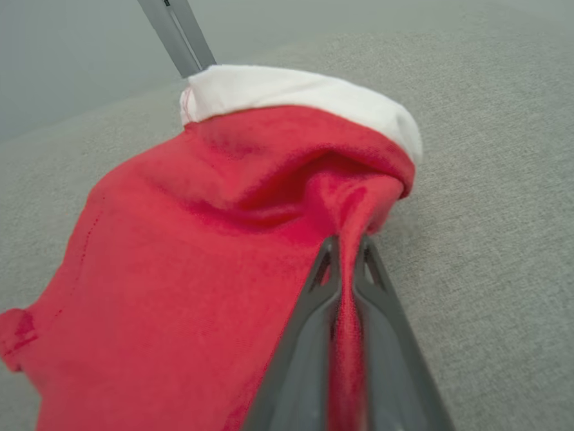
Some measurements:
Input: Can you tell me which is farther away, pixel (238, 99) or pixel (348, 50)?
Output: Pixel (348, 50).
Input: How far is pixel (465, 217) to pixel (498, 317)?
Output: 5.1 cm.
Input: Estimate the depth separation of pixel (83, 75) relative to pixel (498, 317).
Output: 53.5 cm.
Input: What's the spatial distance between pixel (348, 50) and pixel (238, 99)?
Output: 22.5 cm.
